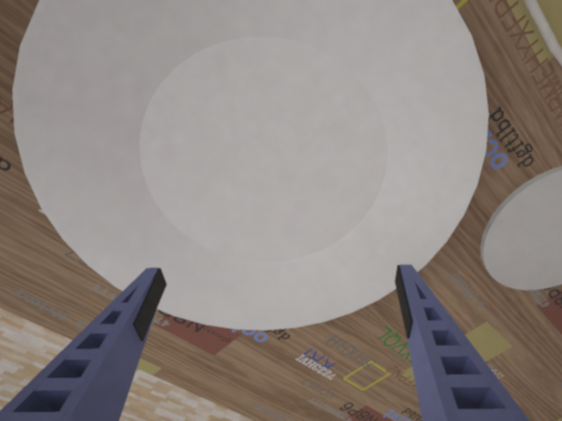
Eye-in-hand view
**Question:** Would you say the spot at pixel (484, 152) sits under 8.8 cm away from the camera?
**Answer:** no

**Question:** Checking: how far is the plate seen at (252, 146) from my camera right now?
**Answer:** 19.3 cm

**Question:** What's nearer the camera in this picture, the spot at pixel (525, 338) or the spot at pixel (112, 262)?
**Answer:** the spot at pixel (112, 262)

